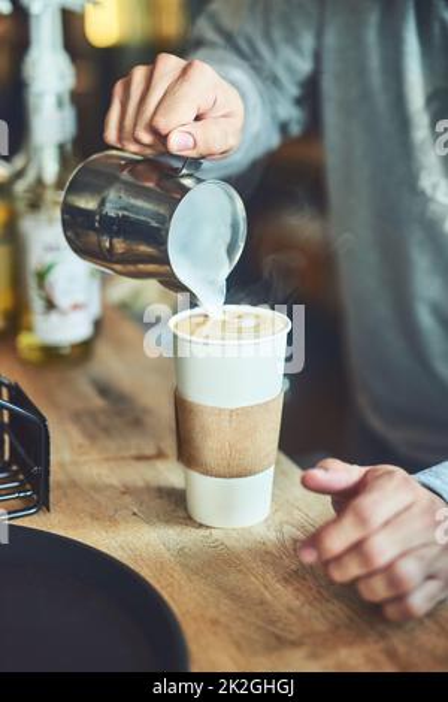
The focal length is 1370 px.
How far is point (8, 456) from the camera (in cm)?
106.3
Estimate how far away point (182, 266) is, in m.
1.007
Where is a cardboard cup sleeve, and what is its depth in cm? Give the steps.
Location: (229, 438)
Endpoints: (178, 438), (278, 436)
Size in pixels = √((278 - 178)² + (438 - 436)²) = 100 px
True size ≈ 7.0 cm
Depth = focal length · true size / size in pixels = 1370 · 7.0 / 100 = 95.9 cm
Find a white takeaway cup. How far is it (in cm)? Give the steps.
Location: (230, 392)
Endpoints: (227, 526), (230, 305)
Size in pixels = √((230 - 227)² + (526 - 305)²) = 221 px
True size ≈ 15.3 cm
Depth = focal length · true size / size in pixels = 1370 · 15.3 / 221 = 94.8 cm
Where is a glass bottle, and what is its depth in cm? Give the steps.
Location: (47, 242)
Endpoints: (44, 96), (56, 359)
Size in pixels = √((56 - 44)² + (359 - 96)²) = 263 px
True size ≈ 23.9 cm
Depth = focal length · true size / size in pixels = 1370 · 23.9 / 263 = 124.5 cm
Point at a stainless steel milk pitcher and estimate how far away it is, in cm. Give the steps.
Location: (145, 214)
Endpoints: (63, 211), (245, 217)
Size in pixels = √((245 - 63)² + (217 - 211)²) = 182 px
True size ≈ 13.5 cm
Depth = focal length · true size / size in pixels = 1370 · 13.5 / 182 = 101.6 cm
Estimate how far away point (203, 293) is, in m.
1.007
